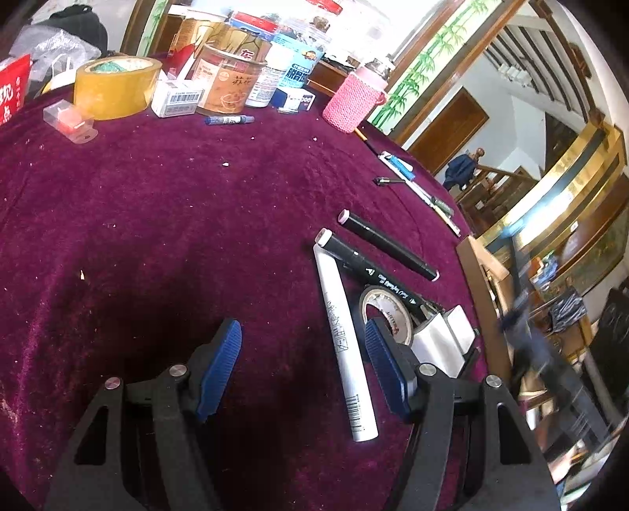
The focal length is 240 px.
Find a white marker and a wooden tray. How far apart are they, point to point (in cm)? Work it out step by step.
White marker: at (344, 330), depth ≈ 14.5 cm
Wooden tray: at (478, 275), depth ≈ 32.2 cm
Difference across the image ≈ 26.4 cm
Depth difference = 32.2 - 14.5 = 17.7 cm
Straight-line distance = sqrt(difference across the image^2 + depth difference^2) = sqrt(26.4^2 + 17.7^2) = 31.8 cm
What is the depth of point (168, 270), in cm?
12.2
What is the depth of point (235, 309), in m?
0.130
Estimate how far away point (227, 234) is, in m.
0.158
